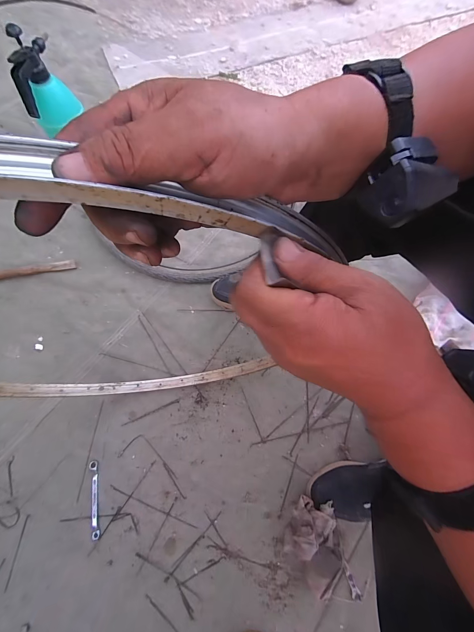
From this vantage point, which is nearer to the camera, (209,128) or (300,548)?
(209,128)

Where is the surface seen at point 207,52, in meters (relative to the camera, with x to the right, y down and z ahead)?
(-0.121, -1.077, 1.140)

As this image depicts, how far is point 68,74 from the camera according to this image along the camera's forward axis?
3.391 feet

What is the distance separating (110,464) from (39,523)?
152 millimetres

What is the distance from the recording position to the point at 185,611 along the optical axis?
1.627 feet

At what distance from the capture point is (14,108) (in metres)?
0.944

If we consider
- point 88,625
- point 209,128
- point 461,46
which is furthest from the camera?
point 88,625

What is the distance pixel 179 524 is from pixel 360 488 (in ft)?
1.186

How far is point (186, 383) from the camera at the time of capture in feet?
2.095

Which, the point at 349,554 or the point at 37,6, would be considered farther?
the point at 37,6

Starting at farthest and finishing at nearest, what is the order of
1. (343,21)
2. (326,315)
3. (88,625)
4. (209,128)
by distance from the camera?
1. (343,21)
2. (88,625)
3. (326,315)
4. (209,128)

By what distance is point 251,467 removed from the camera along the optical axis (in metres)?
0.594

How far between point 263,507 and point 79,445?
406 millimetres

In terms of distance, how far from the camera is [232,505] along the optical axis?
56.2 cm

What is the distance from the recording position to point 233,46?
3.776 ft

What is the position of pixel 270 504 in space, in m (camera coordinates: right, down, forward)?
(0.068, 0.386, 0.572)

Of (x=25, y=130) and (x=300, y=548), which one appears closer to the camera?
(x=300, y=548)

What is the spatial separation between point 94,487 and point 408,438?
629 mm

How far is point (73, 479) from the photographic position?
0.568 m

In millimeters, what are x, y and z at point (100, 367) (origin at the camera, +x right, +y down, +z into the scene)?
(-314, 119, 645)

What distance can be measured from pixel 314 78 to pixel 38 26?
113.7 centimetres

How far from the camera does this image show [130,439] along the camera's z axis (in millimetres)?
604

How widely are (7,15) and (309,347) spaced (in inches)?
74.13
